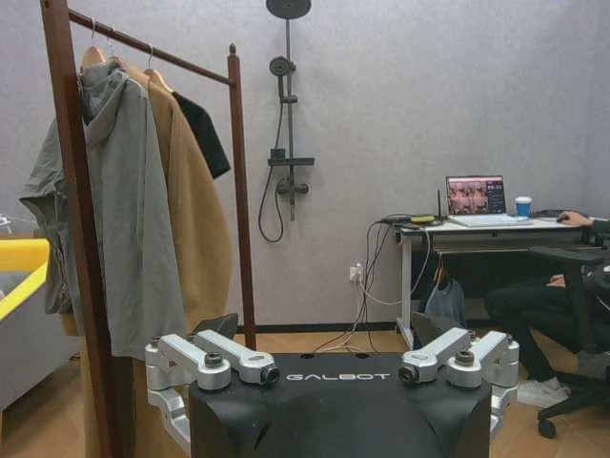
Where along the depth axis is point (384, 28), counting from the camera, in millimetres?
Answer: 1813 millimetres
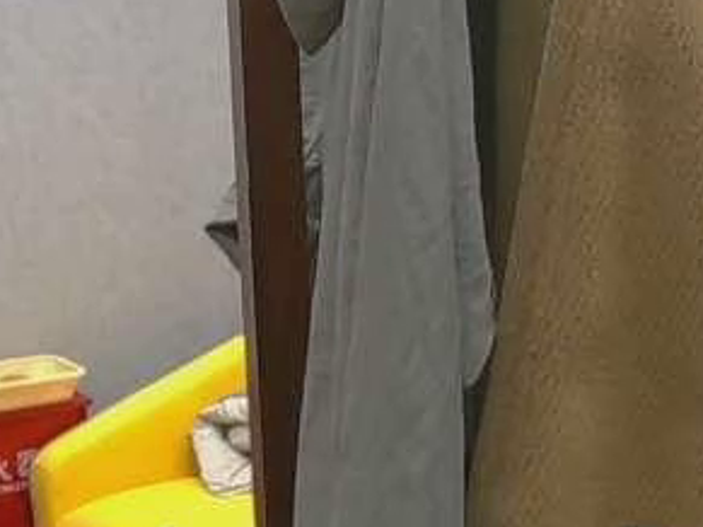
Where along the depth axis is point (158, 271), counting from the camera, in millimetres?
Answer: 1625 millimetres
